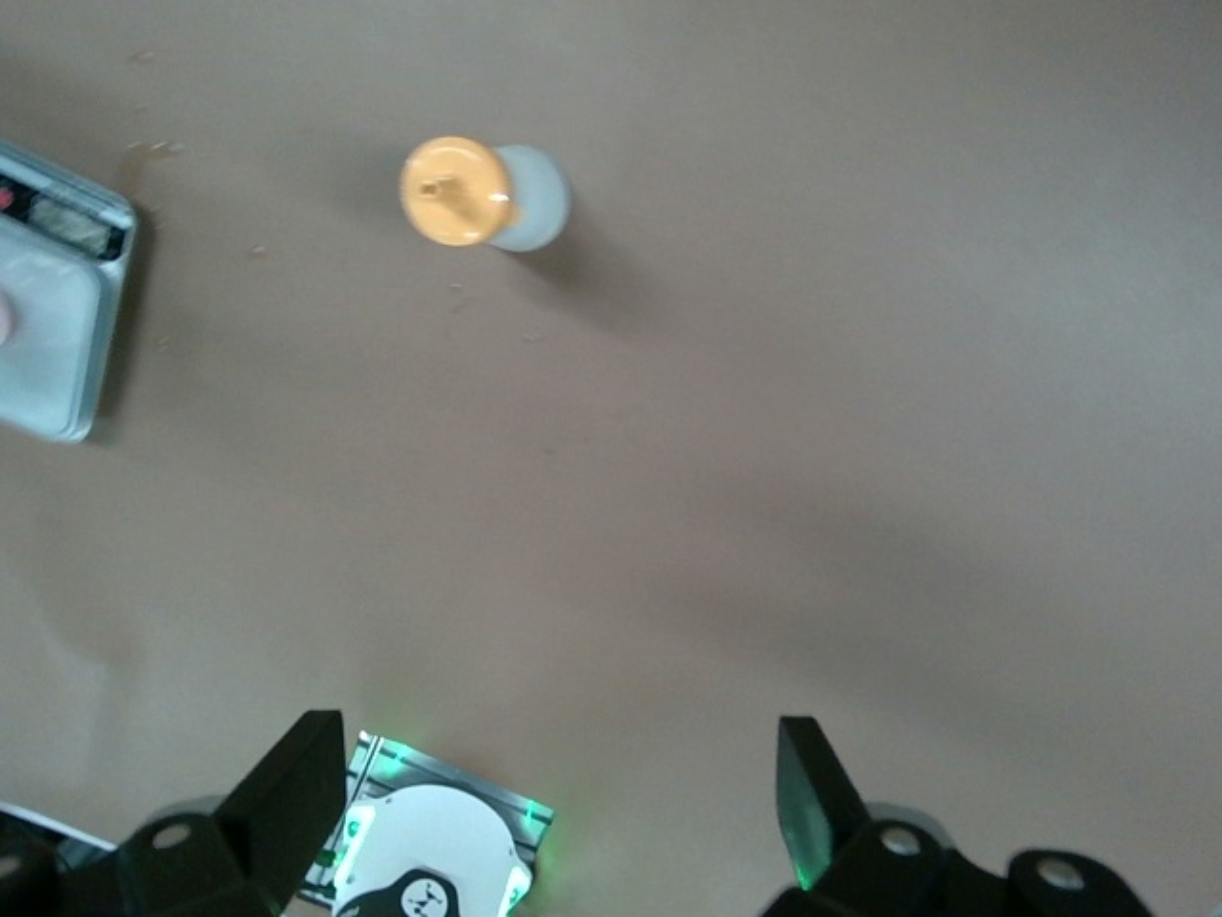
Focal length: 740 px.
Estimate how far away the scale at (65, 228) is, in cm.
54.9
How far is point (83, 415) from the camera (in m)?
0.57
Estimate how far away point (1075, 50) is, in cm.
46.8
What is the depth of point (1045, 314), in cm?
51.9
